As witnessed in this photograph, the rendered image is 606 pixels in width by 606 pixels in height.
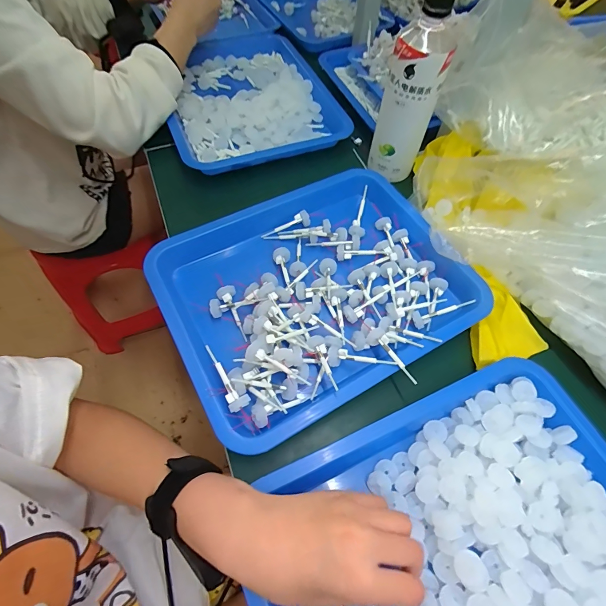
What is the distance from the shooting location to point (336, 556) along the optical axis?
0.738 ft

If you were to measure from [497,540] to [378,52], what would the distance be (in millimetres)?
719

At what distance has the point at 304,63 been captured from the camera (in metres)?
0.65

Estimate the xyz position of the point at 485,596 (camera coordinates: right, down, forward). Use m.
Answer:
(0.133, 0.215, 0.251)

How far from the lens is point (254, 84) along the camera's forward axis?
25.54 inches

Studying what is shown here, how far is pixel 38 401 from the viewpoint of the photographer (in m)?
0.28

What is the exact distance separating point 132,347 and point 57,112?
0.88 meters

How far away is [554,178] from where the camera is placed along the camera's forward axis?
1.349 ft

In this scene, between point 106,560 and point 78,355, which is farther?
point 78,355

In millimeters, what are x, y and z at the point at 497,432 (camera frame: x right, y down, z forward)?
(178, 118, 313)

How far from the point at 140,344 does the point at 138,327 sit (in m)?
0.12

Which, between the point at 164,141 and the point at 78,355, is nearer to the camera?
the point at 164,141

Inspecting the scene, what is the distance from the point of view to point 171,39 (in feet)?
1.73

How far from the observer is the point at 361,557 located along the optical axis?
221 mm

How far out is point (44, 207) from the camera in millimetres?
636

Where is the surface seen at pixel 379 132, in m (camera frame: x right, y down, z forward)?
(0.105, -0.232, 0.473)

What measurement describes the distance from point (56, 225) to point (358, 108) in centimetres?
60.8

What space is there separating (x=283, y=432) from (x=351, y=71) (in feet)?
2.15

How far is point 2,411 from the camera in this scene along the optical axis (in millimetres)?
259

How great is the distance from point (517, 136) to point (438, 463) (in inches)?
12.76

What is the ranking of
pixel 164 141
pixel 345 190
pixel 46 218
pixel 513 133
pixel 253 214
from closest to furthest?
pixel 513 133 < pixel 253 214 < pixel 345 190 < pixel 164 141 < pixel 46 218

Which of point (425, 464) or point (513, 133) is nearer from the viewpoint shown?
point (425, 464)

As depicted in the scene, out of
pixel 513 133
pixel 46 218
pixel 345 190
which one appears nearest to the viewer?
pixel 513 133
